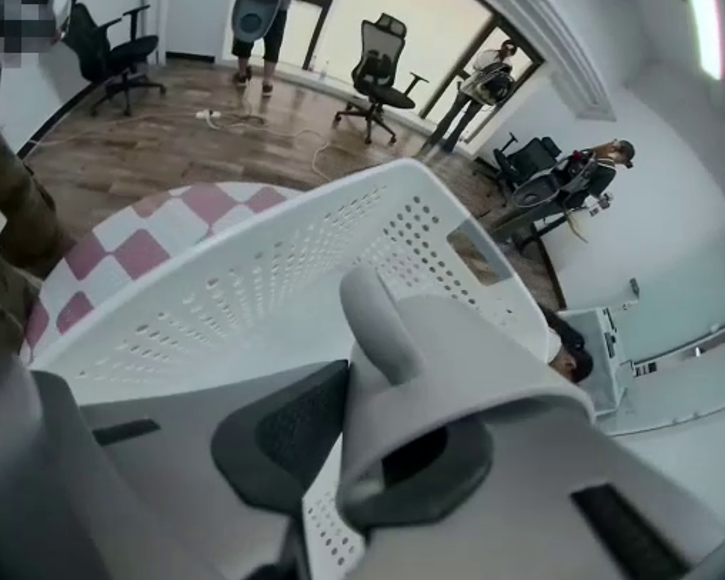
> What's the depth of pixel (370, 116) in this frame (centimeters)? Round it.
172 cm
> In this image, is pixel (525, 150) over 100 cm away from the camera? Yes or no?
yes
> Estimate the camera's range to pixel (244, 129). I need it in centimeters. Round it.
128 cm
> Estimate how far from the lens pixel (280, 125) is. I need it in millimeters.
1439 mm
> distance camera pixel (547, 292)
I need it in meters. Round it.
2.34 m
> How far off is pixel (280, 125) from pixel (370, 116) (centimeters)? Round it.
89 cm
